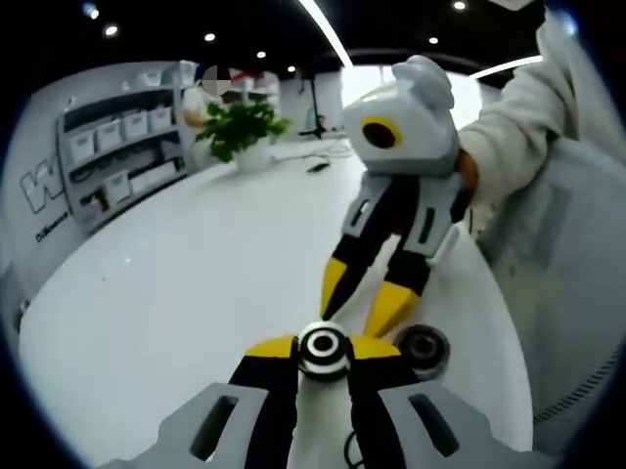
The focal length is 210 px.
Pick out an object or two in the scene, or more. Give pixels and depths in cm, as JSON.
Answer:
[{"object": "small metal wheel", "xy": [325, 352], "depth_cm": 11.7}, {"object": "potted plant", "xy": [239, 127], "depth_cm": 60.7}]

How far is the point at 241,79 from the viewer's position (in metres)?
2.52

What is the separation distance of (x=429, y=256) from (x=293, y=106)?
17.235 ft

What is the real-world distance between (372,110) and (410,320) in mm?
157

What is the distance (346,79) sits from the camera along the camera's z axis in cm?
391.2

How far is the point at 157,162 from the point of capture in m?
1.94

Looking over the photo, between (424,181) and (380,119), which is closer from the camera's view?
(380,119)

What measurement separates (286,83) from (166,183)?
384.1cm

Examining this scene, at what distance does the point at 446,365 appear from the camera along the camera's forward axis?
0.11m

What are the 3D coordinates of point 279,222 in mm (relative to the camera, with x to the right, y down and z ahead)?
(-63, -29, 327)

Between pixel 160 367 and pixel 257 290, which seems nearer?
pixel 160 367

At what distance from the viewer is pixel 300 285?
7.90 inches

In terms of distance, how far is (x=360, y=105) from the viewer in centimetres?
11.1

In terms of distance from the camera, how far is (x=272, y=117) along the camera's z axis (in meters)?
0.65

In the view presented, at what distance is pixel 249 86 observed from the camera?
2715 mm

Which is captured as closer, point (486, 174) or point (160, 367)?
point (160, 367)

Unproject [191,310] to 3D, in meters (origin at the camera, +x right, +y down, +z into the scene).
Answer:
(-0.131, 0.072, 0.177)

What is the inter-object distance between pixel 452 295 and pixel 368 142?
154mm
